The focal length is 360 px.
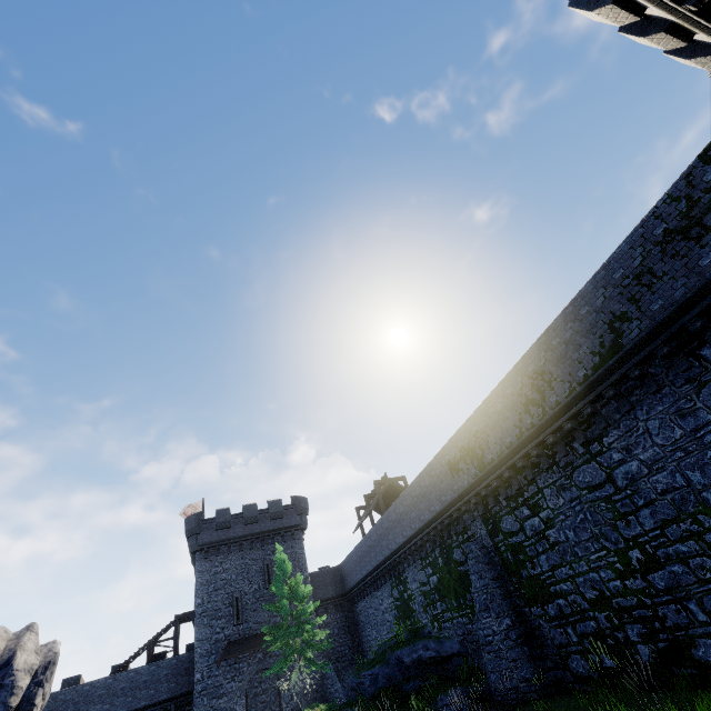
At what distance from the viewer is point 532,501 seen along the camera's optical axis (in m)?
14.8

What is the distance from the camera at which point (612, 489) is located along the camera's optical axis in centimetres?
1177

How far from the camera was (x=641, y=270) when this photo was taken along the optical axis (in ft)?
34.1

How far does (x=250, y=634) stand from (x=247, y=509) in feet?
33.0

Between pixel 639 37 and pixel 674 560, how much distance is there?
16586mm

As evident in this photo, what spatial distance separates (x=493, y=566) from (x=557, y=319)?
467 inches

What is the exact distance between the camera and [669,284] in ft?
32.1

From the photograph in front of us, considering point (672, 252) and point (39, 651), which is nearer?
point (672, 252)

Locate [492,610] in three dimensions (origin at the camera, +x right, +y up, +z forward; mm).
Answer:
(6021, -11189, 15602)

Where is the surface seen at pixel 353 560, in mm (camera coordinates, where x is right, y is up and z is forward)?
(-155, -19081, 33094)

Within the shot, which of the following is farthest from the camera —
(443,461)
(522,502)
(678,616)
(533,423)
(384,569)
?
(384,569)

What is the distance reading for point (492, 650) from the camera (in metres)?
14.9

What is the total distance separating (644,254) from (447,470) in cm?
1336

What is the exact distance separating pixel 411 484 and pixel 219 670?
73.1 ft

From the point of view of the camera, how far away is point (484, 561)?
55.6 ft

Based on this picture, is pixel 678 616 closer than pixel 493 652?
Yes

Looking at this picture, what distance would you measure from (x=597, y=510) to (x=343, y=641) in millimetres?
31770

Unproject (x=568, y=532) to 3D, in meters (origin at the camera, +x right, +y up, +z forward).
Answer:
(7.96, -6.63, 13.30)

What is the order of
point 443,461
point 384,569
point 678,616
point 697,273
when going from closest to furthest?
1. point 697,273
2. point 678,616
3. point 443,461
4. point 384,569

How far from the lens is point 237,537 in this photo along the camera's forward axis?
112 ft

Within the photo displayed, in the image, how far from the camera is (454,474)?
61.6 ft

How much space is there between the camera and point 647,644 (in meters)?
10.9

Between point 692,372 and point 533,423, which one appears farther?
point 533,423
